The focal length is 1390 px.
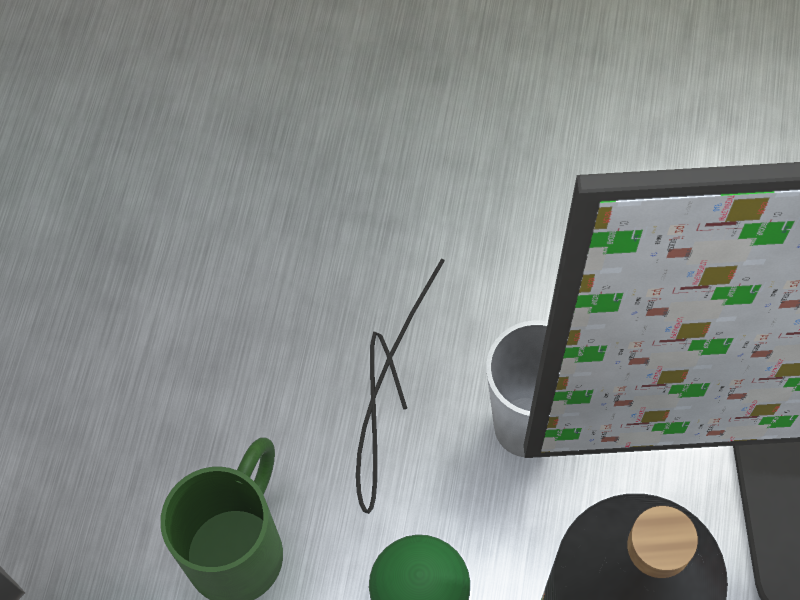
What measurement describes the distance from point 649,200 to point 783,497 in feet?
1.574

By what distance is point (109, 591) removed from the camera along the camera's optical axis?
0.946 meters

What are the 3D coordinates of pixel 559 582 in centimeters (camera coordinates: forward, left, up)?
(70.6, -8.1, -14.3)

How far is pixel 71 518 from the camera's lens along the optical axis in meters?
0.967

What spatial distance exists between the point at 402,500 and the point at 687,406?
0.271 metres

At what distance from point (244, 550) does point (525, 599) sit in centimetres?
19.4

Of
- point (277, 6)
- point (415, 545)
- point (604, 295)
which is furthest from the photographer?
point (277, 6)

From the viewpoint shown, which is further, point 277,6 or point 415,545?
point 277,6

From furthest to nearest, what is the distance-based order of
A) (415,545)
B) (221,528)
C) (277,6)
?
(277,6), (221,528), (415,545)

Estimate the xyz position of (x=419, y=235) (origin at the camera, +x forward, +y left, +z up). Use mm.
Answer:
(1052, -15, 49)

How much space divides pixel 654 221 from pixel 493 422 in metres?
0.434

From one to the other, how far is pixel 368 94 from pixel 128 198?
0.206 metres

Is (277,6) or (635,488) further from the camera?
(277,6)

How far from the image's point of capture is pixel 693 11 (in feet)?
3.708

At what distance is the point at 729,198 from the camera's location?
0.540 m

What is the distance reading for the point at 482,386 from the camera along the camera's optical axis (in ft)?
3.285

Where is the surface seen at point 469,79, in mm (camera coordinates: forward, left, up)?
(1108, -55, 176)

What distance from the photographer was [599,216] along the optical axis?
0.548 meters

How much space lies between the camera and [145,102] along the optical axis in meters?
1.105

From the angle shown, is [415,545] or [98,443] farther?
[98,443]

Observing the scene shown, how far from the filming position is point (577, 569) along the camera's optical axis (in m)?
0.693

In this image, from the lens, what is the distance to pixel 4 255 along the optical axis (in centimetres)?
105.2

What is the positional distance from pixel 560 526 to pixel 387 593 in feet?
0.471
